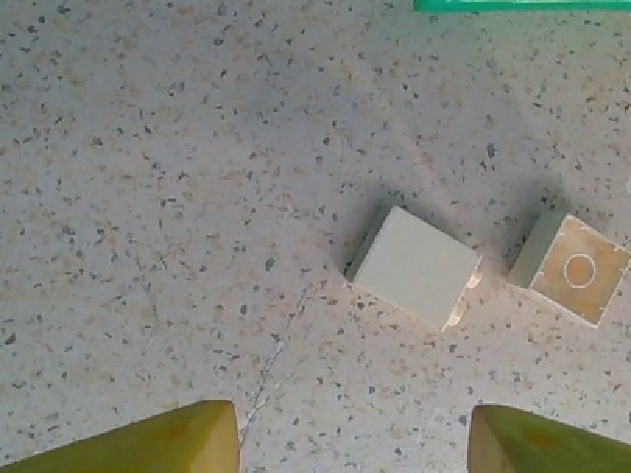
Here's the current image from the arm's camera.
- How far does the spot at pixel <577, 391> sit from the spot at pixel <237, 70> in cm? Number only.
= 18.2
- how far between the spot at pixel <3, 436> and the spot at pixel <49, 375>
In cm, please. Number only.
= 2.5
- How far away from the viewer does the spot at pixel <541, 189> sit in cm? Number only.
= 23.5
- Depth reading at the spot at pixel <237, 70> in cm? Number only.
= 21.7
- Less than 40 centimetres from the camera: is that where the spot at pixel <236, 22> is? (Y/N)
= Y
